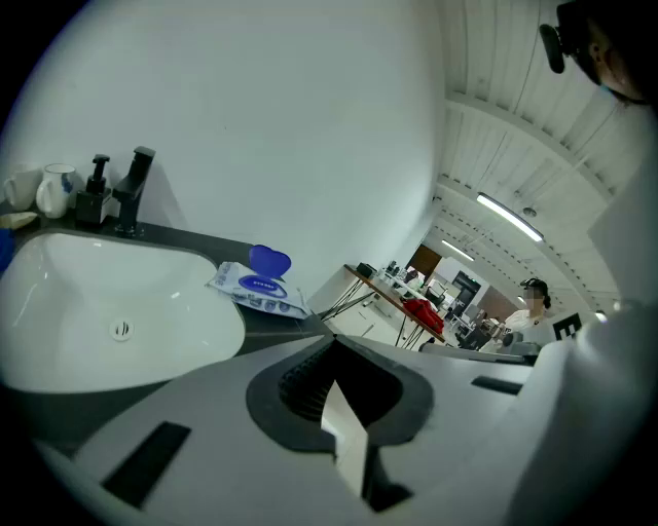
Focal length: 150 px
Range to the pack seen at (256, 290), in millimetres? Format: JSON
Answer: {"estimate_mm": 301}
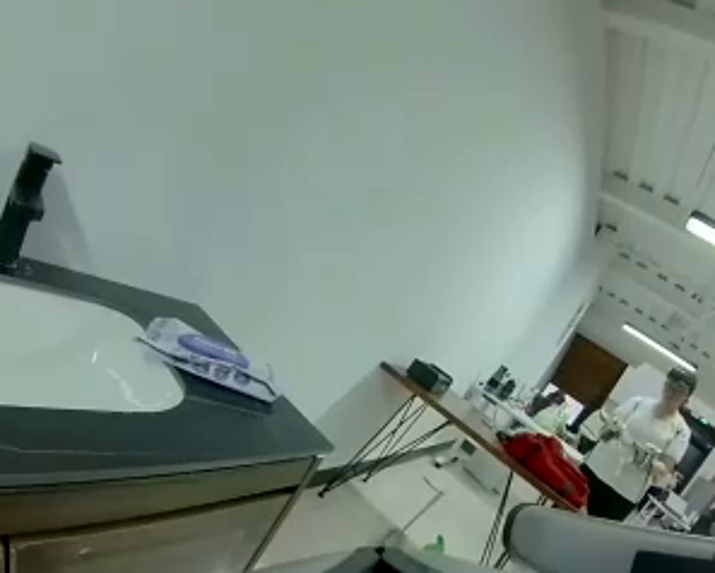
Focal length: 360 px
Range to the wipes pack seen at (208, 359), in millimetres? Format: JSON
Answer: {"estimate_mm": 493}
